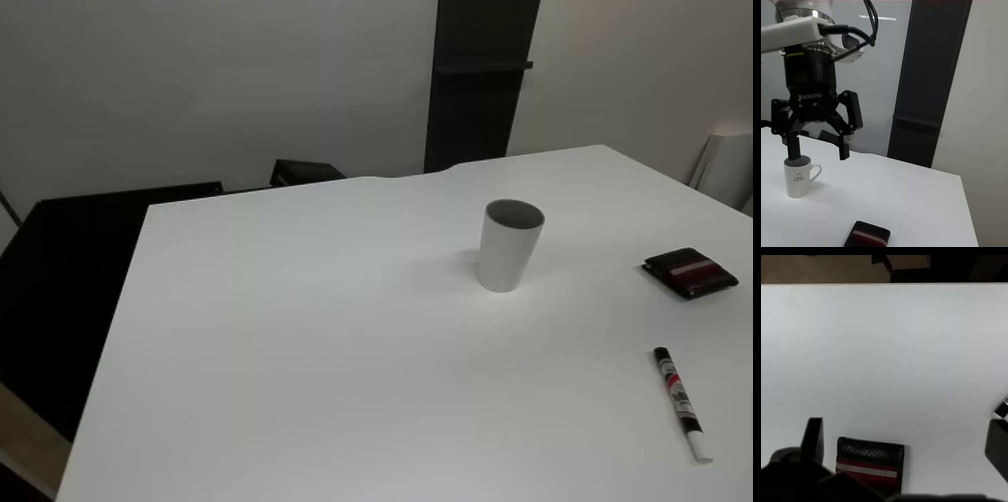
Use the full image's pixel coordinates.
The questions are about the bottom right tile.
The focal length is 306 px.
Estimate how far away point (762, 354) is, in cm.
53.4
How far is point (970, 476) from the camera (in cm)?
46.6
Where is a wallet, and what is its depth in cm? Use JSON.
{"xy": [869, 461], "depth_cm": 47.6}
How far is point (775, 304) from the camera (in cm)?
51.3
